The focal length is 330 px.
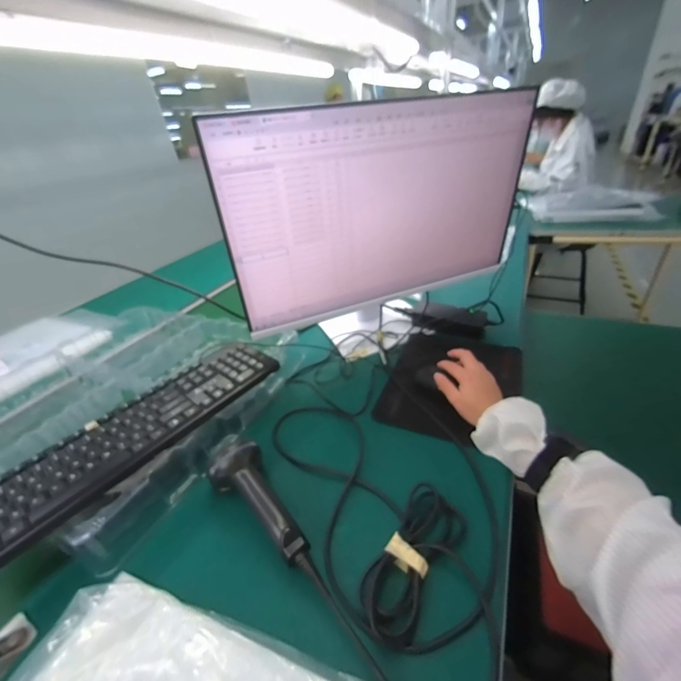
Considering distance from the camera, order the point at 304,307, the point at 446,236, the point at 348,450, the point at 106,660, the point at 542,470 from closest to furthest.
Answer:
the point at 106,660 < the point at 542,470 < the point at 348,450 < the point at 304,307 < the point at 446,236

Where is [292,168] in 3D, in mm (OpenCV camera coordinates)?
(-66, -237, 454)

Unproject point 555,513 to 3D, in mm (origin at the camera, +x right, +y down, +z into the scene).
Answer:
(230, 186, 354)

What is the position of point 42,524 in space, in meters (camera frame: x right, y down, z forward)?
(-0.318, 0.197, 0.354)

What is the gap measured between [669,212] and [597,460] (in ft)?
4.347

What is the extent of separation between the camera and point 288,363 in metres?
0.657

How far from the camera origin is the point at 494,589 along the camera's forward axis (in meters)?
0.313

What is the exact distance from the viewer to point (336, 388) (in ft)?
1.905

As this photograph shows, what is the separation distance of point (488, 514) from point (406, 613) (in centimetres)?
13.9

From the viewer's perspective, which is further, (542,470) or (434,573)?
(542,470)

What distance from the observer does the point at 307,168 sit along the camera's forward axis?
0.462 m

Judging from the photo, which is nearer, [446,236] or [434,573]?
[434,573]

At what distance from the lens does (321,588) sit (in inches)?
12.63

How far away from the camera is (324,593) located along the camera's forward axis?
31.8cm

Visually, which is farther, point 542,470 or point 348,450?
point 348,450

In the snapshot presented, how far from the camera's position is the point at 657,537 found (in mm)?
284

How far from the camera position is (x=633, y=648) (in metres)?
0.241

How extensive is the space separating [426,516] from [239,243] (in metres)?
0.427

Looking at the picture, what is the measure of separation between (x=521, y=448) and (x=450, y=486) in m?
0.098

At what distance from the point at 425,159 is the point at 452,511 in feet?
1.703

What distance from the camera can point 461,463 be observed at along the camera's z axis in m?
0.440

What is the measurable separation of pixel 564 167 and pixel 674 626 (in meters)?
1.947

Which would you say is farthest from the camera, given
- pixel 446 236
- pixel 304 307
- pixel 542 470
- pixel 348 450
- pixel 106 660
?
pixel 446 236
